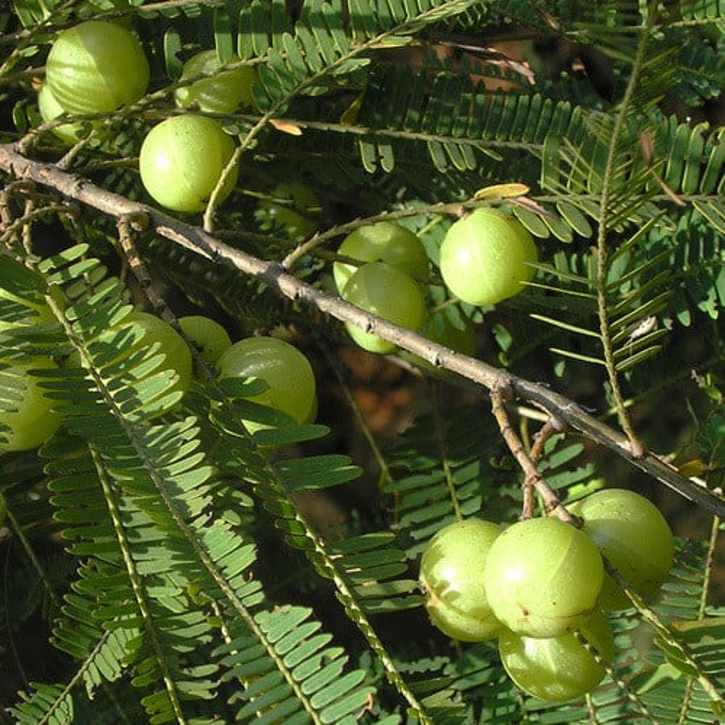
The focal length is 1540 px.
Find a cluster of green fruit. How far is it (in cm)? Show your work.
Pixel: (548, 587)
Edges: (432, 619), (673, 550)
Apparent size = sqrt((673 - 432)^2 + (619 - 550)^2) = 251 px
Actual size: about 6.3 cm
Distance from the camera = focal length * actual size / apparent size = 1540 * 6.3 / 251 = 38.7 cm
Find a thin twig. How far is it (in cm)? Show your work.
Pixel: (527, 464)
Edges: (490, 392), (566, 522)
Apparent size = sqrt((566 - 490)^2 + (522 - 392)^2) = 151 px
Actual size: about 3.7 cm
Distance from the camera = focal length * actual size / apparent size = 1540 * 3.7 / 151 = 37.7 cm
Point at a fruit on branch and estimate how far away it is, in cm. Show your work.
Pixel: (460, 580)
Edges: (458, 521), (461, 640)
Apparent size = sqrt((461 - 458)^2 + (640 - 521)^2) = 119 px
Actual size: about 3.0 cm
Distance from the camera = focal length * actual size / apparent size = 1540 * 3.0 / 119 = 38.8 cm
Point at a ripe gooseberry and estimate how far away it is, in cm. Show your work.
Pixel: (543, 577)
Edges: (532, 635), (553, 518)
Apparent size = sqrt((553 - 532)^2 + (635 - 518)^2) = 119 px
Actual size: about 2.8 cm
Distance from the camera = focal length * actual size / apparent size = 1540 * 2.8 / 119 = 36.2 cm
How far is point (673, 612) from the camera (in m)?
0.473
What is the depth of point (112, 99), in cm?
47.0
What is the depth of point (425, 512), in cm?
50.3
